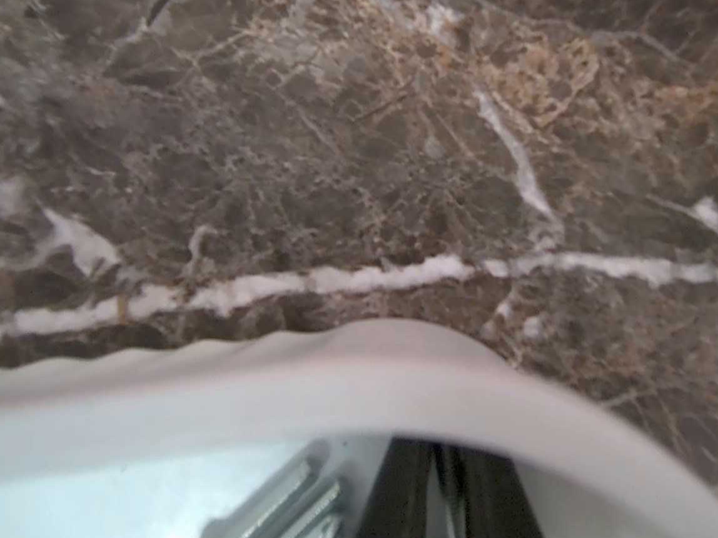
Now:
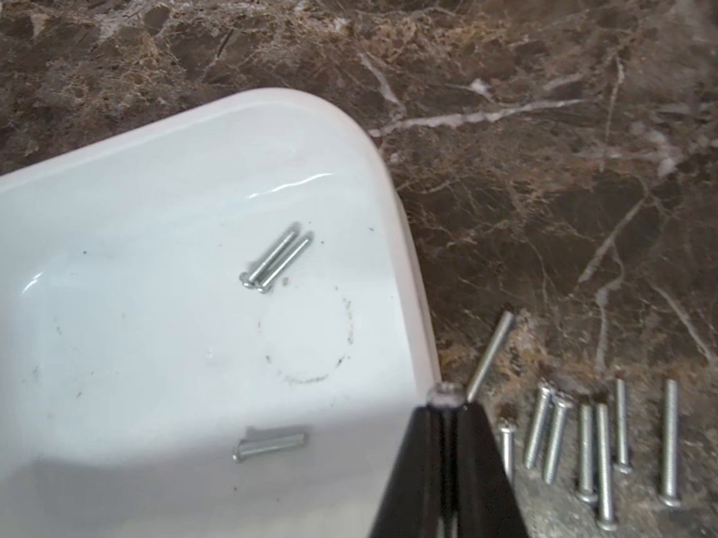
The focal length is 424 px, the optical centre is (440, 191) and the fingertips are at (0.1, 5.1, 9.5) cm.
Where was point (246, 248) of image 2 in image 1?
[206, 491]
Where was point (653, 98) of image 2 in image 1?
out of view
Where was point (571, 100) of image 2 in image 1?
out of view
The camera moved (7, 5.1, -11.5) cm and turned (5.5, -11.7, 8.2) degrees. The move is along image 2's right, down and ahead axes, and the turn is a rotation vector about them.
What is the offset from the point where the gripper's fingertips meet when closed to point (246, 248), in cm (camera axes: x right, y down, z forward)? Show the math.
In image 1: (206, 491)
Lens distortion: small
Without the rotation = (206, 491) rotated by (-5.5, 11.7, -8.2) degrees = (342, 554)
Disparity in y = 554 - 248 = 306 px
Pixels from centre = 554 - 191 = 363 px
Depth = (focal length * move down - pixels from centre * move ahead) / disparity = (424 * 5.1 - 363 * (-11.5)) / 306 = (2162.4 - (-4174.5)) / 306 = 6336.9 / 306 = 20.7 cm
Right of the camera: about -9.5 cm
Down from the camera: about 2.6 cm
Offset = (right, down, depth) - fingertips = (-9.5, 2.6, 20.7) - (0.1, 5.1, 9.5) = (-9.6, -2.5, 11.2) cm
Between the fingers? no
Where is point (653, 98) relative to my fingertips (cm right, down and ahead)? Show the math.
In image 1: out of view, so can't triangulate
Estimated depth: about 19.0 cm
Right of the camera: about 9.6 cm
Down from the camera: about -3.9 cm
Offset = (right, down, depth) - fingertips = (9.6, -3.9, 19.0) - (0.1, 5.1, 9.5) = (9.5, -9.0, 9.5) cm
Between the fingers? no
